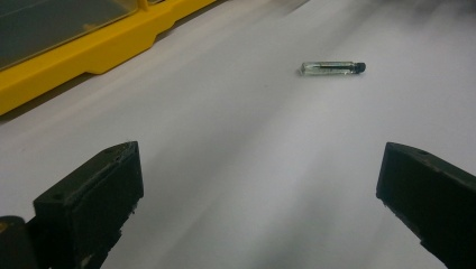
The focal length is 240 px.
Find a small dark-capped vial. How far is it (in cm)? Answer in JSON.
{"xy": [312, 68], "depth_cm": 19.4}
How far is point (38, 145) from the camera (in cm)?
15.1
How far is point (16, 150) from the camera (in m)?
0.148
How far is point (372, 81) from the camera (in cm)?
20.1
